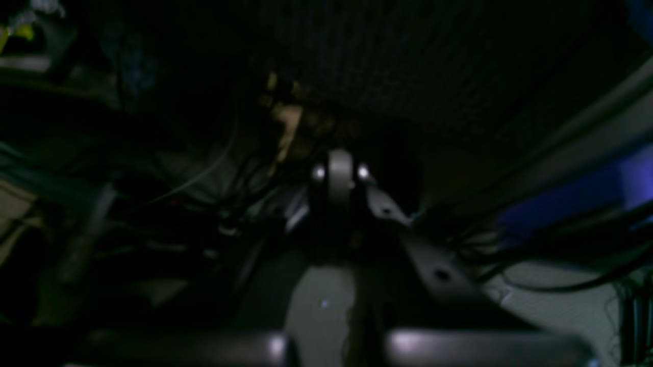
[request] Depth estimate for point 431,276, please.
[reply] Approximately 2.4 in.
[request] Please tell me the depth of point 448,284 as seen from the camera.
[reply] Approximately 2.3 in.
